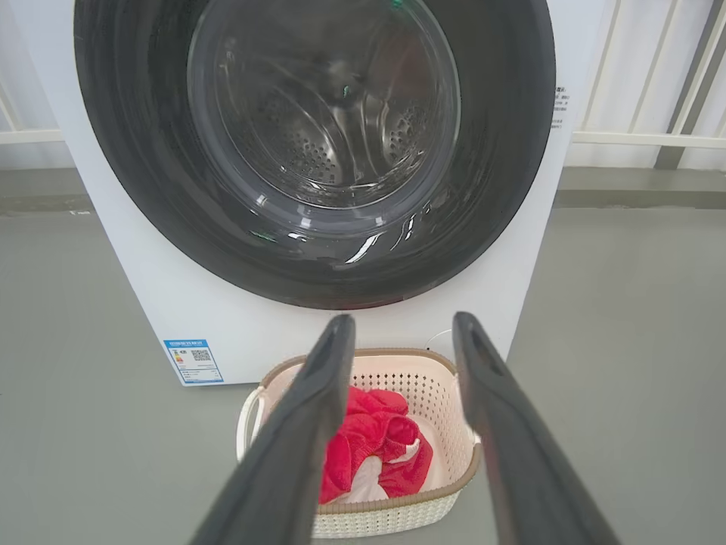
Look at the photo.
The distance from the camera to point (x=184, y=291) comes out to 53.7 centimetres.
Between point (x=209, y=21) and point (x=362, y=275), the one lying at greater depth is point (x=362, y=275).
The camera sees point (x=380, y=480) at a depth of 47.8 centimetres.
Along the camera's viewing axis, point (x=640, y=139) is 122.4 centimetres out.
Seen from the camera, point (x=277, y=88) lies at a depth of 42.5 centimetres.
